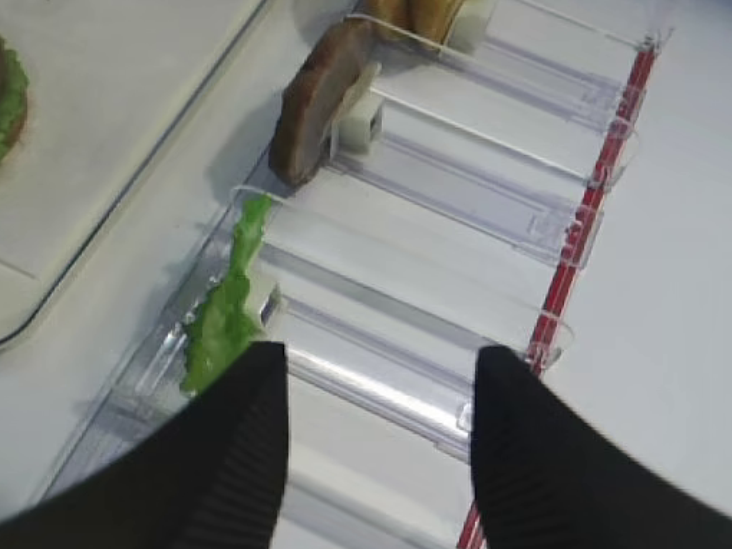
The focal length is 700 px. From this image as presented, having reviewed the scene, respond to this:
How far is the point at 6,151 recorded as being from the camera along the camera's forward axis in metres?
0.38

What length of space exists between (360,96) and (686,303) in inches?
8.19

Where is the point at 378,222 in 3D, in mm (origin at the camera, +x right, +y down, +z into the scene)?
(7, -29, 385)

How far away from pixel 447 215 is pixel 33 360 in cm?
22.1

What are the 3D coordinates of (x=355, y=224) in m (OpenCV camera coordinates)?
(-0.006, -0.028, 0.384)

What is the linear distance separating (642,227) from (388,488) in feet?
0.67

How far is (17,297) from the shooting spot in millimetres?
354

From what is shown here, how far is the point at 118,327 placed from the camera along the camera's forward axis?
0.35 metres

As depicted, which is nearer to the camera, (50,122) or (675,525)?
(675,525)

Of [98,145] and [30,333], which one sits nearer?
[30,333]

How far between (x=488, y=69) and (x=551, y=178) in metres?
0.08

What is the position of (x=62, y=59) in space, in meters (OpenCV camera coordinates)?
(-0.176, -0.125, 0.411)

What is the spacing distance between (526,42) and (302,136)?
0.654ft

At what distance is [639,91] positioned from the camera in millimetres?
431

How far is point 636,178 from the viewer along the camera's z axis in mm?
407

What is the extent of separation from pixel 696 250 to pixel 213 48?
30.6 cm

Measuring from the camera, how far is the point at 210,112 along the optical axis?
0.41 meters

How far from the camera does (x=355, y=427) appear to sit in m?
0.34

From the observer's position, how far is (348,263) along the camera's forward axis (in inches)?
14.76

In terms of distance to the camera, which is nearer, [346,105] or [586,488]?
[586,488]

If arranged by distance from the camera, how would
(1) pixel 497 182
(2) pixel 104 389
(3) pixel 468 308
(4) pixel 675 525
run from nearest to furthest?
(4) pixel 675 525 → (2) pixel 104 389 → (3) pixel 468 308 → (1) pixel 497 182

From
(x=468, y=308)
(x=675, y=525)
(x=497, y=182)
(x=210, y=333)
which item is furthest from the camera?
(x=497, y=182)

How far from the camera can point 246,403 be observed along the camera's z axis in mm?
94
